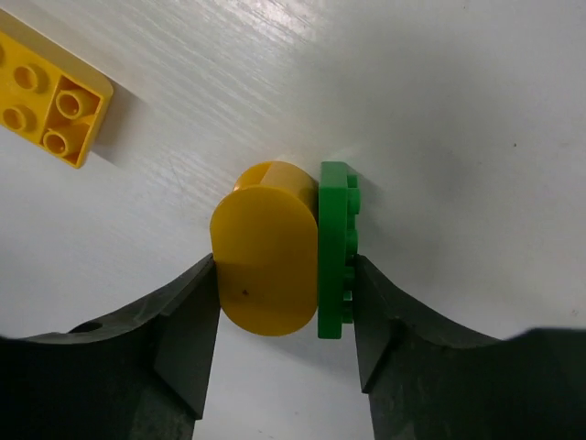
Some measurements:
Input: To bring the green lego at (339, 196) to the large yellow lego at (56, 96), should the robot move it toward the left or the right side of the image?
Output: left
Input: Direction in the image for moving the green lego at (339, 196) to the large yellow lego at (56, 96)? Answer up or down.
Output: up
